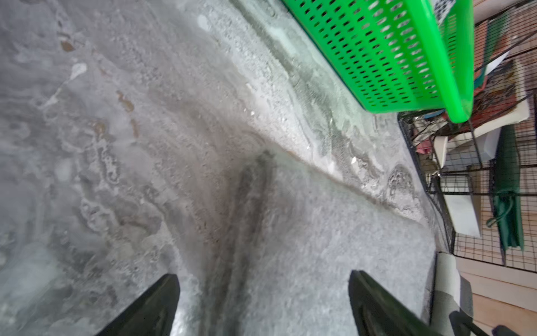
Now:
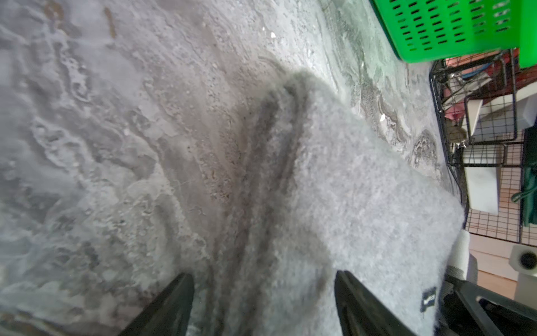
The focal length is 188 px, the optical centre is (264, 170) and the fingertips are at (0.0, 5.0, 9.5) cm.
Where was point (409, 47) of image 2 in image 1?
[370, 103]
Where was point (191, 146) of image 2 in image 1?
[188, 205]
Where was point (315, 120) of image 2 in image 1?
[277, 190]
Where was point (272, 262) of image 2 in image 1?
[246, 298]
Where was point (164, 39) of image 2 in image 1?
[171, 131]
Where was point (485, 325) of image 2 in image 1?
out of view
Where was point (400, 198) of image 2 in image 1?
[360, 236]
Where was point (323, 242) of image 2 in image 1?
[290, 279]
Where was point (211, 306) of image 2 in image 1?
[203, 335]
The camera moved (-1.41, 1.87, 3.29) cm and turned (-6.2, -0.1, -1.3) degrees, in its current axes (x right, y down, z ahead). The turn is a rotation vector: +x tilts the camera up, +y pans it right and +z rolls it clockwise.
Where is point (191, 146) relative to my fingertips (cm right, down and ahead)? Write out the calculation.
In image 1: (188, 205)
Lens distortion: small, but non-square pixels can throw off triangulation
Depth ≈ 9.5 cm
Right of the camera = (x - centre x) * depth / focal length = (191 - 264) * 9.5 / 188 = -3.7 cm
Down from the camera = (y - centre y) * depth / focal length = (146 - 170) * 9.5 / 188 = -1.2 cm
From the fingertips = (right, down, depth) - fingertips = (-3.7, -1.2, 9.5) - (0.0, 5.0, 9.5) = (-3.7, -6.2, 0.0) cm
Between the fingers? no
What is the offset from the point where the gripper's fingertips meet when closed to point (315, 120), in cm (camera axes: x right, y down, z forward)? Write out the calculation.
In image 1: (277, 190)
Lens distortion: small, but non-square pixels can throw off triangulation
Depth ≈ 9.0 cm
Right of the camera = (x - centre x) * depth / focal length = (315 - 264) * 9.0 / 188 = 2.4 cm
Down from the camera = (y - centre y) * depth / focal length = (120 - 170) * 9.0 / 188 = -2.4 cm
From the fingertips = (right, down, depth) - fingertips = (2.4, -2.4, 9.0) - (0.0, 5.0, 9.5) = (2.4, -7.4, -0.5) cm
Between the fingers? no
